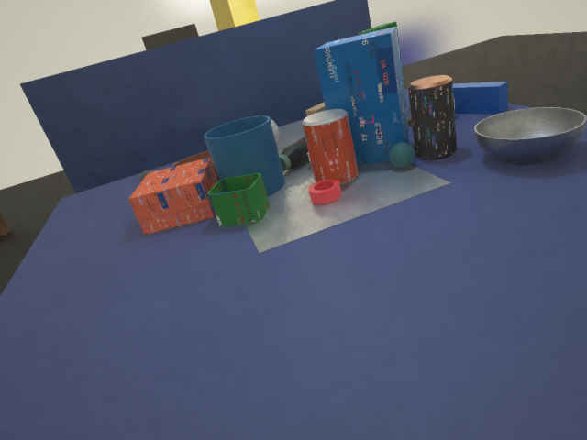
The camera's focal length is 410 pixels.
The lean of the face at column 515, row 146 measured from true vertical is 9 degrees.
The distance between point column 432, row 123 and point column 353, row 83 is 0.14 m.
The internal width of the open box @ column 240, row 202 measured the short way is 0.06 m.
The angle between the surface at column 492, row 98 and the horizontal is 90 degrees.
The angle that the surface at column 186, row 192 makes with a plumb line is 0 degrees.
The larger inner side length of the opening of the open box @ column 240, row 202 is 0.07 m.
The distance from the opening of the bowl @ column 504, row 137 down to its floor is 0.05 m.
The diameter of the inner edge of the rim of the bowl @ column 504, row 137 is 0.13 m.
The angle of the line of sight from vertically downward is 64 degrees.
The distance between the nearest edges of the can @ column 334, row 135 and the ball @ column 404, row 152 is 0.05 m.
